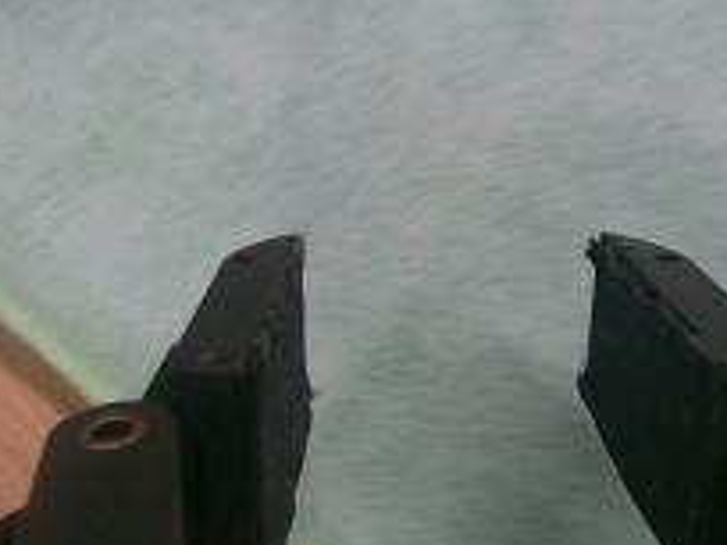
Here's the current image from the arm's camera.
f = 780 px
I wonder if the surface at 547,536 is further away from the camera than the surface at 197,8. True or false?
Answer:
False
camera to the cloth at pixel 486,58 distance pls
Give it in inches. Tell me briefly.
Answer:
Roughly 6 inches from the viewpoint.
Which lies at a shorter distance from the camera: the surface at 219,361 or the surface at 80,236? Tell me briefly.
Answer:
The surface at 219,361, by the look of it.
